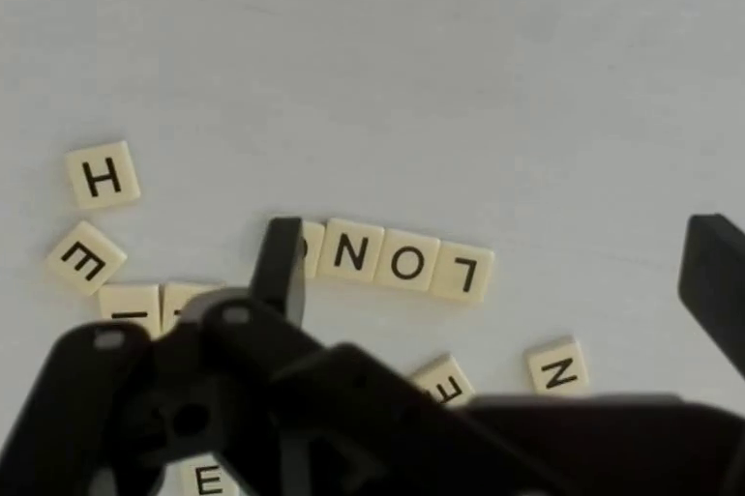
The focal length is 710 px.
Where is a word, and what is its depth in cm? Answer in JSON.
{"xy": [392, 257], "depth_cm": 23.2}
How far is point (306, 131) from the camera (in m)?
0.222
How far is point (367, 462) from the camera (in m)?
0.081
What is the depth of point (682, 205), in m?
0.240
